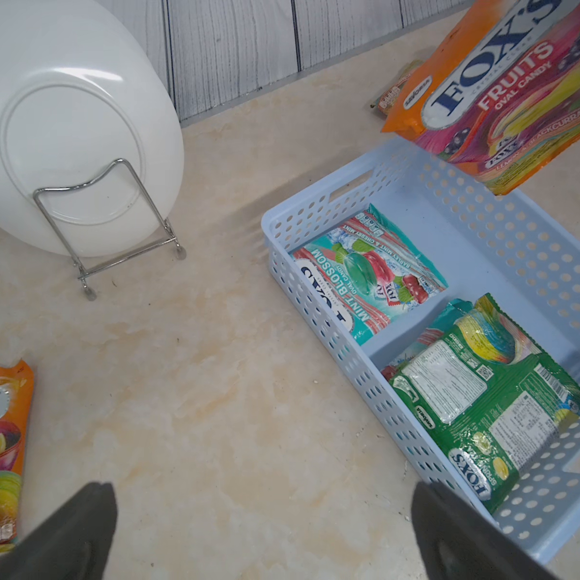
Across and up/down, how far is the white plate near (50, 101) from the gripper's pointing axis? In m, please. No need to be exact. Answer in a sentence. It's 0.16 metres to the left and 0.11 metres up.
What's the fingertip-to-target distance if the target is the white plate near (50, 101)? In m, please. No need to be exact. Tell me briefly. Looks like 0.31 metres.
